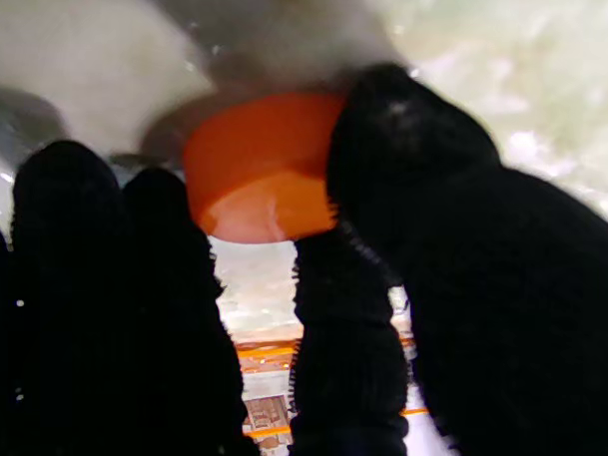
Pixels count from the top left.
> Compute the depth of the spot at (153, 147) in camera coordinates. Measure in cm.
about 10.1 centimeters
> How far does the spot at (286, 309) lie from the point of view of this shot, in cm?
about 25.6 centimeters
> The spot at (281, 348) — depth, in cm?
about 34.6 centimeters
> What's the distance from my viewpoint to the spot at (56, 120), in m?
about 0.081 meters
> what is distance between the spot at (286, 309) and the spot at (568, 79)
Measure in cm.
about 17.3 centimeters
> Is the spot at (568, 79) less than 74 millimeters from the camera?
no
